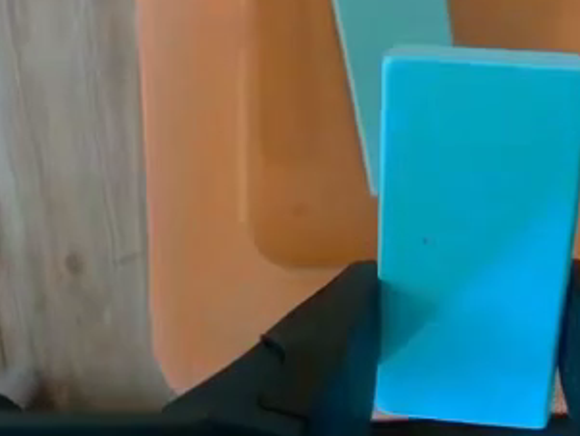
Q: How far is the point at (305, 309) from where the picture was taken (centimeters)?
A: ~8.6 cm
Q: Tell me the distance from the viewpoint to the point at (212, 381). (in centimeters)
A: ~6.9 cm
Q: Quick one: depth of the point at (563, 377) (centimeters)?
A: ~9.0 cm
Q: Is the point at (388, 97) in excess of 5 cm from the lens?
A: Yes
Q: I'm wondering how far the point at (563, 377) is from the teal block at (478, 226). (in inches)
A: ~1.1 in
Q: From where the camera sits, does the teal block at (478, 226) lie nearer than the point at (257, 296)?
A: Yes
